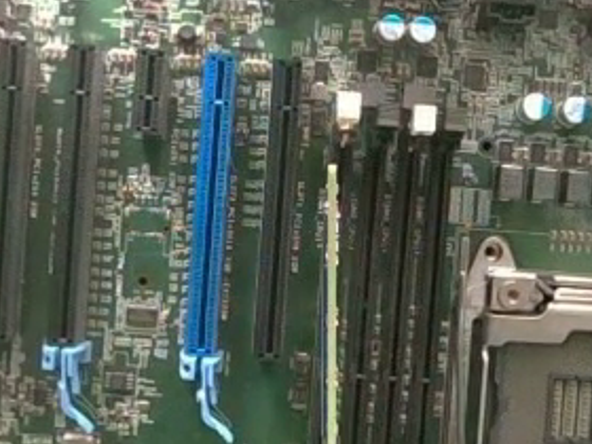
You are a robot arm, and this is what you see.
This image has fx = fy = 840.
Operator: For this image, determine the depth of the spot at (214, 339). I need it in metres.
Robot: 0.249 metres
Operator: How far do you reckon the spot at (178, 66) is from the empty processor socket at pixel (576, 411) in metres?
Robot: 0.161 metres
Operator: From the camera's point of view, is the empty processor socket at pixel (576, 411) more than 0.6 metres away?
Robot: no
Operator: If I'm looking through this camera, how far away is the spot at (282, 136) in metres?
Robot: 0.250 metres
